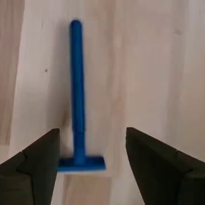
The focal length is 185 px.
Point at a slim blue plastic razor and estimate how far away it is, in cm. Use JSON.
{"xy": [76, 94], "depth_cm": 13.4}
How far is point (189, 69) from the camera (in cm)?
15.0
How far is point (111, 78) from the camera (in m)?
0.145
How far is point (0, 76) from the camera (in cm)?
13.8
